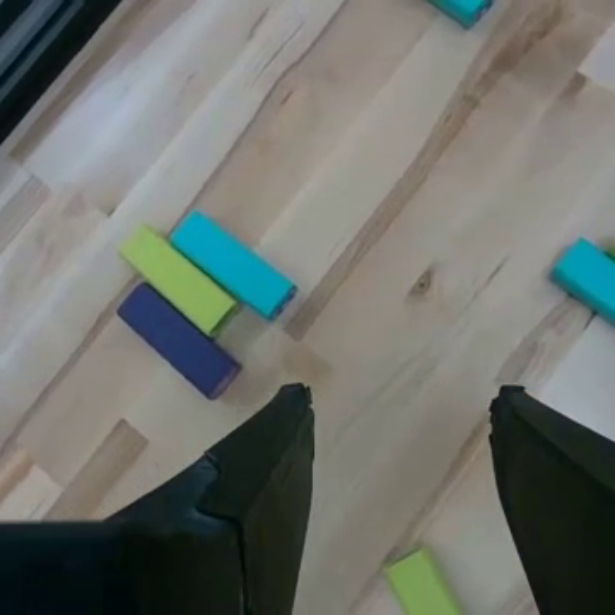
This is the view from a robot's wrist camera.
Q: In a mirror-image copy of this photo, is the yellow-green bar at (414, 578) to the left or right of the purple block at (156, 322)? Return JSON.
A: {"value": "left"}
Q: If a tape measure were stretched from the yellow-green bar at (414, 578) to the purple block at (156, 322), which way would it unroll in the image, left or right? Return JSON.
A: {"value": "left"}
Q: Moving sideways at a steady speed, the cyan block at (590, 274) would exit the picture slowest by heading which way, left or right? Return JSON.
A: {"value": "left"}
